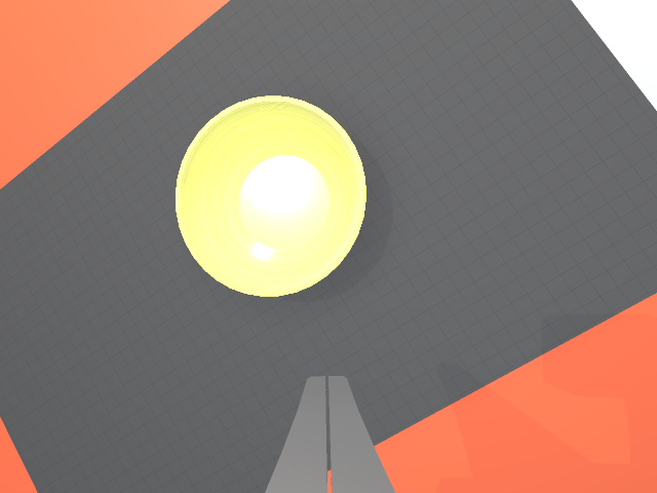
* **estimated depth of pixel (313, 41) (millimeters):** 257
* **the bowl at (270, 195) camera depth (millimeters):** 258
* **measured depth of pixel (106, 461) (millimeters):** 287
